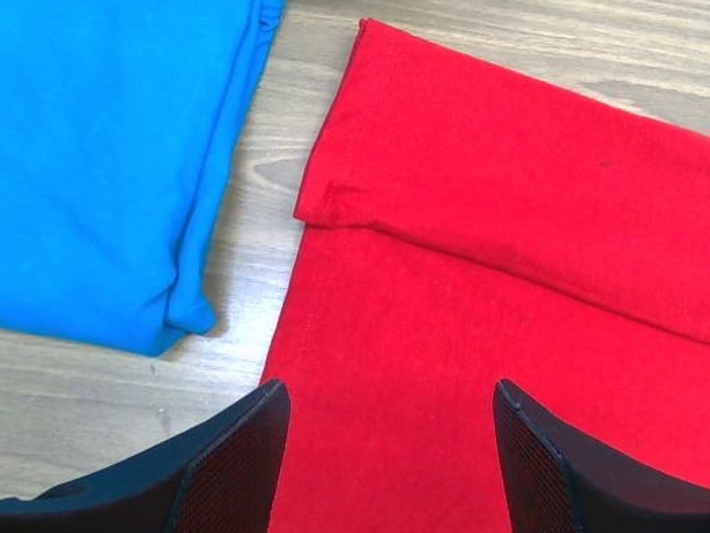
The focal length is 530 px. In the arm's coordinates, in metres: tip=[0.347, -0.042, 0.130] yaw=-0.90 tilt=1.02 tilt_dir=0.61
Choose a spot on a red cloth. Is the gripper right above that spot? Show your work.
Red cloth: pixel (561, 244)
Spot straight below the gripper: (374, 395)
Offset right in the image ≈ 0.095 m
Offset up in the image ≈ 0.076 m
Image right, in the arm's axes = (cos(yaw), sin(yaw)) = (cos(-0.90), sin(-0.90)) = (0.622, -0.783)
Image up, in the arm's axes = (-sin(yaw), cos(yaw)) = (0.783, 0.622)
Move = offset right × image right + offset up × image up = 0.095 × (0.622, -0.783) + 0.076 × (0.783, 0.622) = (0.119, -0.027) m
New position = tip + move = (0.347, -0.042) + (0.119, -0.027) = (0.466, -0.069) m
Distance to move = √(0.119² + (-0.027)²) = 0.122 m
Lined up (within 0.02 m)? 0.122 ≥ 0.02, so no
